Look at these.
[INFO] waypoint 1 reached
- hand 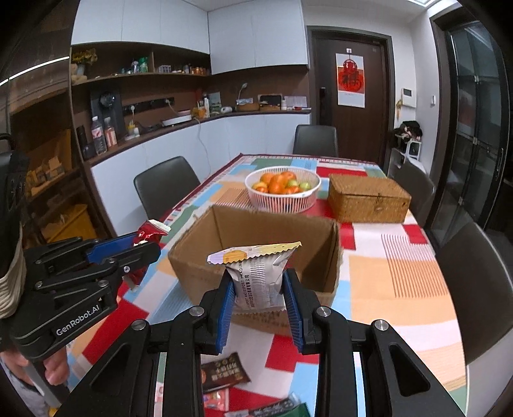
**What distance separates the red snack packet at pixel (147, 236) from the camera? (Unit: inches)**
5.7

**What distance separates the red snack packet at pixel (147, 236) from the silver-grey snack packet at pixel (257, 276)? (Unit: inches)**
4.0

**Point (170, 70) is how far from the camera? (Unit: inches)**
53.6

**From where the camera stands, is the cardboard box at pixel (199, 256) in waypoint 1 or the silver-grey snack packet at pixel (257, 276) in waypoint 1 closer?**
silver-grey snack packet

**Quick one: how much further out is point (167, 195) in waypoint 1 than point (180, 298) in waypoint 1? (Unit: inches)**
21.9

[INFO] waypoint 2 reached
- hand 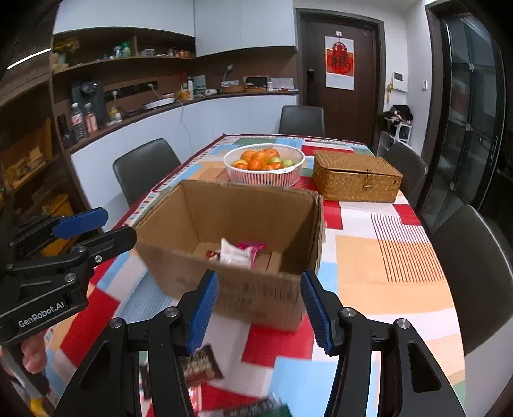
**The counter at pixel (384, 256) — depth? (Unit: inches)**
13.8

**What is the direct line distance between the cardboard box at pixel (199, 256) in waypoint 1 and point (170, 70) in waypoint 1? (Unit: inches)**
78.2

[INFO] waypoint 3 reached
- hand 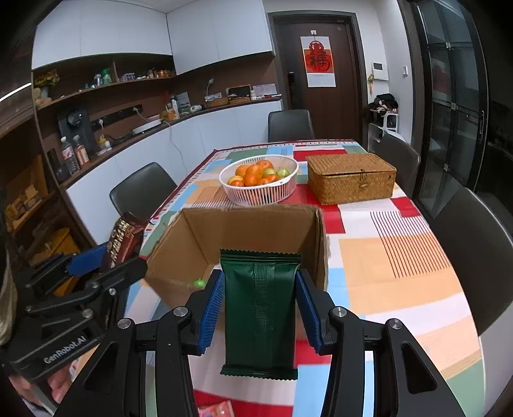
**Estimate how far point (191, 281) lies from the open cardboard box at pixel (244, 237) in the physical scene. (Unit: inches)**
5.2

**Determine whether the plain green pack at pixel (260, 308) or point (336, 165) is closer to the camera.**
plain green pack at pixel (260, 308)

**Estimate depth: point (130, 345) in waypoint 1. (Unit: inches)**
1.9

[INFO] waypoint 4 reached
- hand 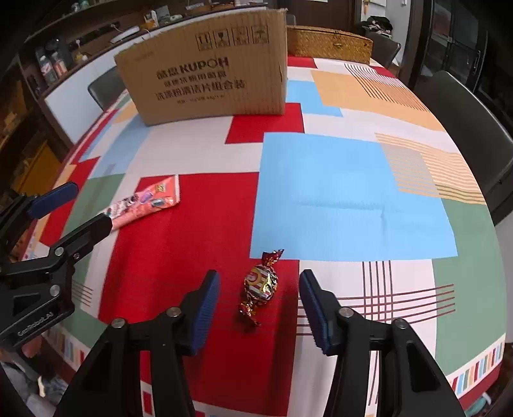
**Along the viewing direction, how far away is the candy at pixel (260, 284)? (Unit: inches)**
4.2

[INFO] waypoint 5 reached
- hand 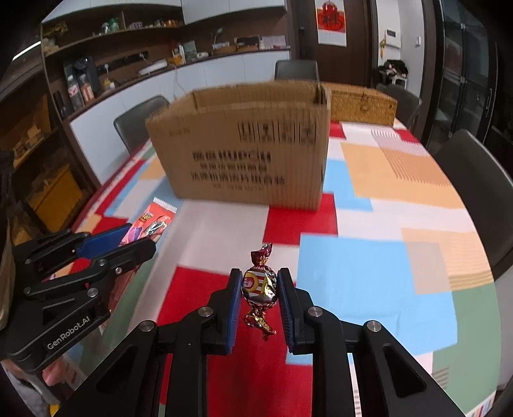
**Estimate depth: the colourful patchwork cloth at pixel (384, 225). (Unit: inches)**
9.5

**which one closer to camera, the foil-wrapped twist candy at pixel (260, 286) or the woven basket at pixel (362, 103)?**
foil-wrapped twist candy

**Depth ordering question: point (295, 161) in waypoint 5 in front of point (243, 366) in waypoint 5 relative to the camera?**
no

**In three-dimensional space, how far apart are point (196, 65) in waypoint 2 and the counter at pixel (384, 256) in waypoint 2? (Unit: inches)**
101.8

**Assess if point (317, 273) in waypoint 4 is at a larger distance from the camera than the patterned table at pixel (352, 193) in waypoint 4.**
no

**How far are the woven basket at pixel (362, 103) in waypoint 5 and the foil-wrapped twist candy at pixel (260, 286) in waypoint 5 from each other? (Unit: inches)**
22.7

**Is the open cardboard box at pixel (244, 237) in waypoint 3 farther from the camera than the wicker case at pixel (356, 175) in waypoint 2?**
no

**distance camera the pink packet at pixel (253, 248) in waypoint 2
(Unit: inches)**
13.4

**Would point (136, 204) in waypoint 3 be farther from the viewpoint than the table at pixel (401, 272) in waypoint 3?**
yes

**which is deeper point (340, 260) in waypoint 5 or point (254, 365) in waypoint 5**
point (340, 260) in waypoint 5

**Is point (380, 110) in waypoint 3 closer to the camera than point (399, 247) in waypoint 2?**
no

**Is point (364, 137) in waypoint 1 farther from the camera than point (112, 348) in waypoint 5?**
yes

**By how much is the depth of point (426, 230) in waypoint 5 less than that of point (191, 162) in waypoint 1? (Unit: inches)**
50.4

